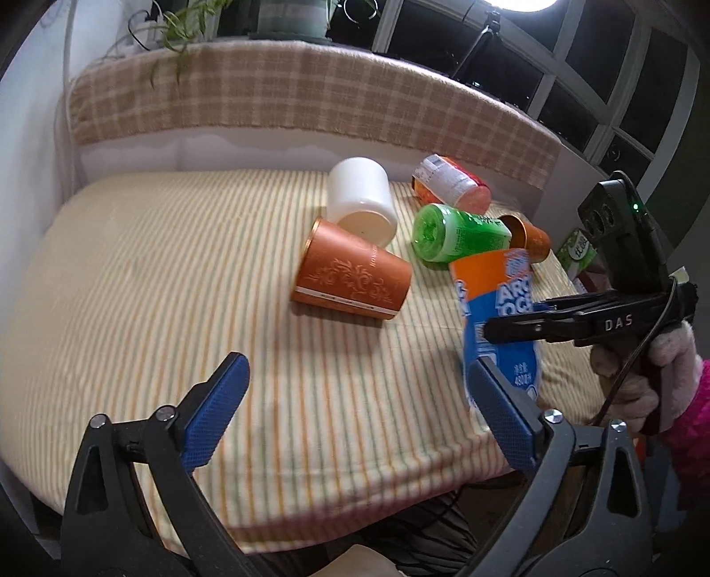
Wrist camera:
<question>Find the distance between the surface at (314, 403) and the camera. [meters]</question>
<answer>approximately 0.177 meters</answer>
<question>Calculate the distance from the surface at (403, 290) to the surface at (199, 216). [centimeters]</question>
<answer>approximately 24.0 centimeters</answer>
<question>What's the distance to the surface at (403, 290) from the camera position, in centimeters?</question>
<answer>approximately 20.6 centimeters</answer>
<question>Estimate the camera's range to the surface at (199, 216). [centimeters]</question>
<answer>approximately 27.1 centimeters</answer>
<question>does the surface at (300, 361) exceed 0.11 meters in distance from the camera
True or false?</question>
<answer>true</answer>
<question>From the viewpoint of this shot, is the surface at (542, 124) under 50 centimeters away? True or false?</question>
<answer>false</answer>
